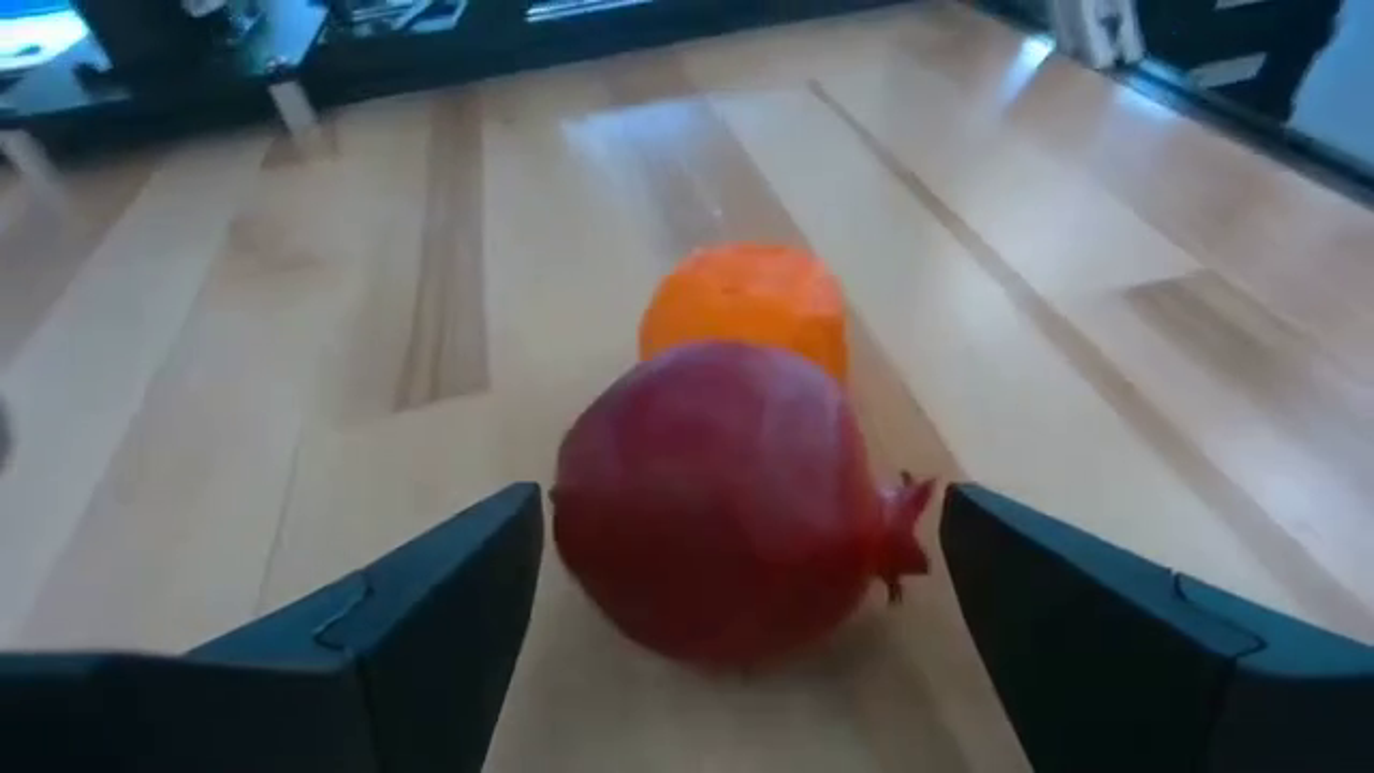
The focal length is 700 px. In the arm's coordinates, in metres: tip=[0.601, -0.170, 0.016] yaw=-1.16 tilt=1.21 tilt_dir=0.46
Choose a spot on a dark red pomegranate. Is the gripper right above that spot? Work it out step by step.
Dark red pomegranate: at (761, 561)
Where the gripper would land: (762, 578)
Gap right in the image: about 0.000 m
Gap up in the image: about -0.017 m (as if seen from straight overhead; perspective puts the point's pixel above the landing spot)
Image right, in the arm's axes = (cos(yaw), sin(yaw)) = (cos(-1.16), sin(-1.16)) = (0.399, -0.917)
Image up, in the arm's axes = (-sin(yaw), cos(yaw)) = (0.917, 0.399)
Move = gap right * image right + gap up * image up = 0.000 * (0.399, -0.917) + (-0.017) * (0.917, 0.399) = (-0.016, -0.007) m
Goal = tip + move = (0.601, -0.170) + (-0.016, -0.007) = (0.585, -0.177) m
Length of the move = sqrt((-0.016)^2 + (-0.007)^2) = 0.017 m
Lined up (within 0.02 m)? 0.017 < 0.02, so yes
